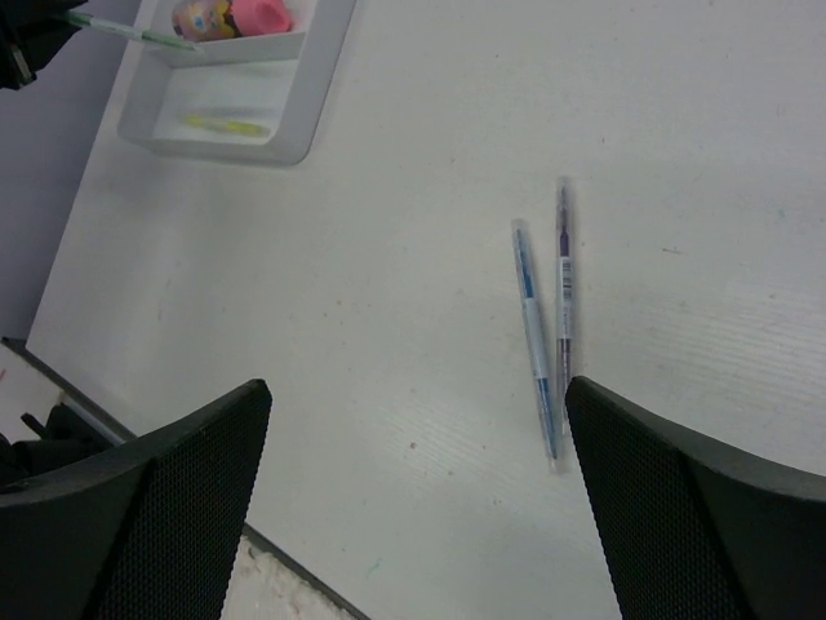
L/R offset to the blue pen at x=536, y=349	7 centimetres right
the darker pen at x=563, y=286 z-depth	29 centimetres
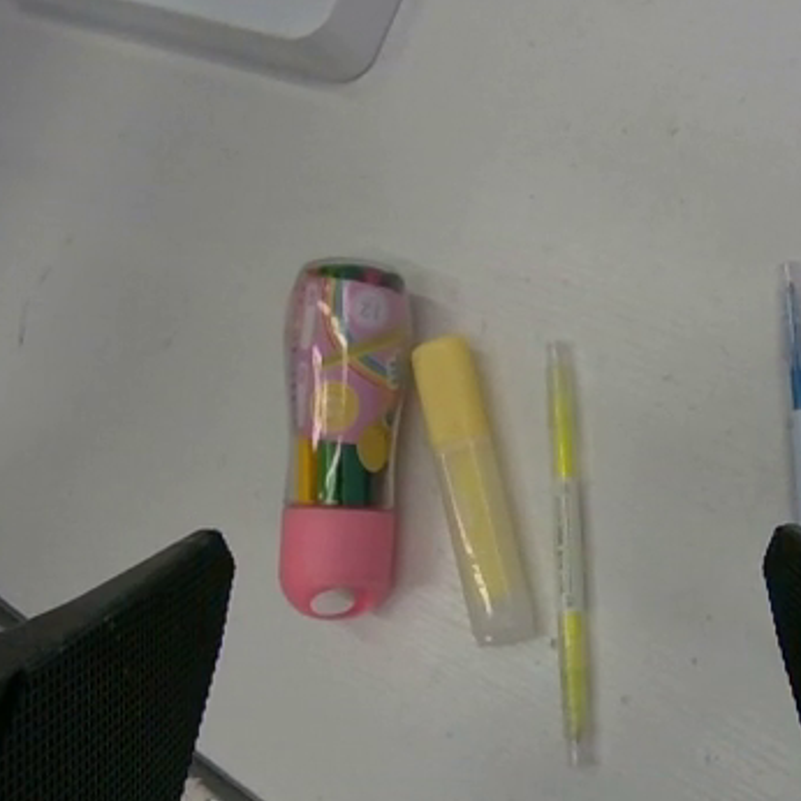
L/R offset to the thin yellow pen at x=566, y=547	2 centimetres right
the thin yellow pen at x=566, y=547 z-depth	33 centimetres
